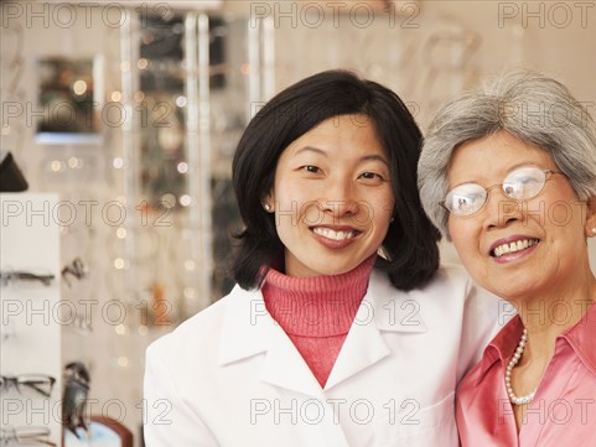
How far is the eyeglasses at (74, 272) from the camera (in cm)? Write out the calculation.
Edge pixels: (63, 279), (85, 263)
Physical size ~ 3.5 cm
Apparent size = sqrt((85 - 63)**2 + (279 - 263)**2) = 27 px
Focal length ~ 1750 px
Depth = focal length * physical size / apparent size = 1750 * 3.5 / 27 = 226.9 cm
